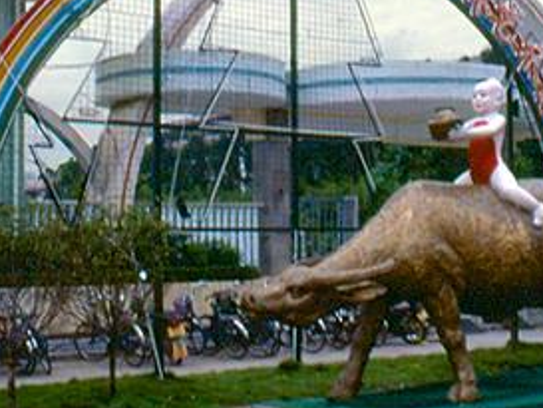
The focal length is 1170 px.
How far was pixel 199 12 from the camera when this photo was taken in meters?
24.4

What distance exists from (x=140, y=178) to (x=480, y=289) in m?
16.6

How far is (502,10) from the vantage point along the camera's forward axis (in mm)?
17692

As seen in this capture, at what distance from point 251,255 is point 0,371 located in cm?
650

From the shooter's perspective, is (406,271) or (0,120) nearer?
(406,271)

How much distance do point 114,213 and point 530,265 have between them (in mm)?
4557

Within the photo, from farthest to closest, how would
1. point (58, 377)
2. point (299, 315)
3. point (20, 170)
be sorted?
point (20, 170), point (58, 377), point (299, 315)

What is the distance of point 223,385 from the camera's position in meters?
12.0

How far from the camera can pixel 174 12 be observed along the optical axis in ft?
80.0

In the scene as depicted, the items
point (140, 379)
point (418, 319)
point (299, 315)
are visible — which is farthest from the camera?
point (418, 319)

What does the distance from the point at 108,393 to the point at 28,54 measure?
4.48 meters

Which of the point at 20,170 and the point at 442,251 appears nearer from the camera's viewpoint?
the point at 442,251

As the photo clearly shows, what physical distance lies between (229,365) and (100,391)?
520 centimetres

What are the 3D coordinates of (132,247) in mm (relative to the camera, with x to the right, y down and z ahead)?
(-1277, 400, 10863)

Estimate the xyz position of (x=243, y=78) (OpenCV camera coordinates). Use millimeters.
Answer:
(-519, -2343, 21873)

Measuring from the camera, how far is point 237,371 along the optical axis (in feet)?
44.0

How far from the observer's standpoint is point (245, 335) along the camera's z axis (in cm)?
1720

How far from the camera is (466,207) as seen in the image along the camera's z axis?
1017cm

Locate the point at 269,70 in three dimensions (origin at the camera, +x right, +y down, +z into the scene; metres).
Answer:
(-0.04, -2.64, 23.19)

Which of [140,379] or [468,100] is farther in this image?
[468,100]

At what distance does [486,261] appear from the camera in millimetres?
10143

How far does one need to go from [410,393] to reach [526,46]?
8669mm

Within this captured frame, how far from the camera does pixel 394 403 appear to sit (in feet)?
32.6
